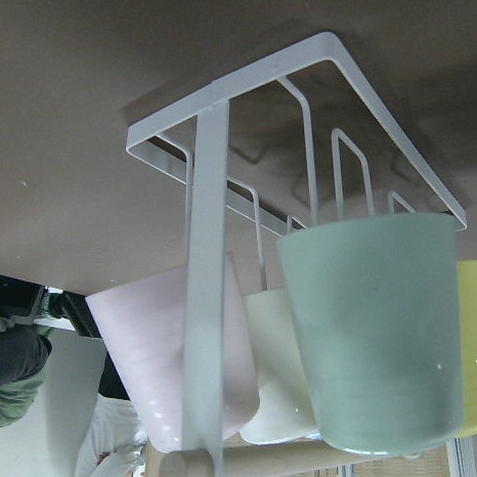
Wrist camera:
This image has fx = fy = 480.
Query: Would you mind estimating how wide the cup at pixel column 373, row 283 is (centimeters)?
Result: Somewhere near 6.1 centimeters.
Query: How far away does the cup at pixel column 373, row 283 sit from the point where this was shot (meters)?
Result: That's 0.167 meters.
